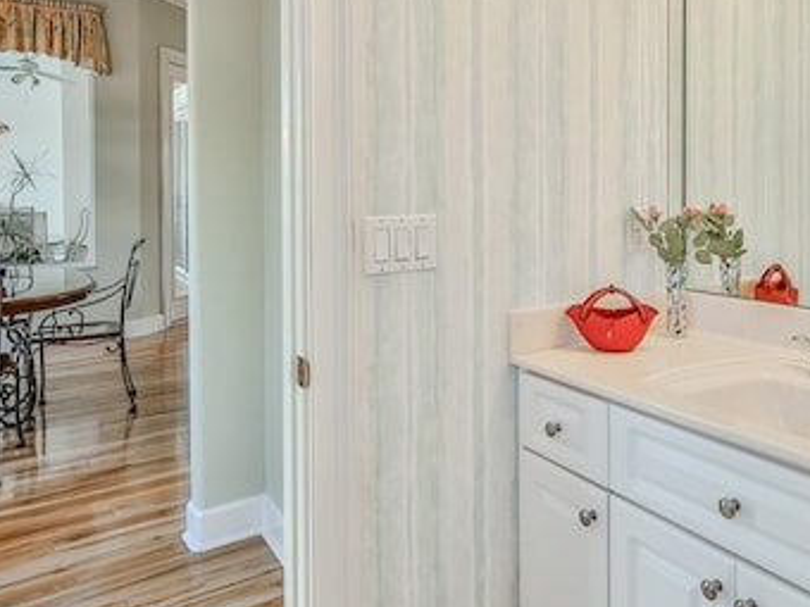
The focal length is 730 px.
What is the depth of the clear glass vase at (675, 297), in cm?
188.2
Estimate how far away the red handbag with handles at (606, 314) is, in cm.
167.7
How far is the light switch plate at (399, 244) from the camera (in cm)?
147.4
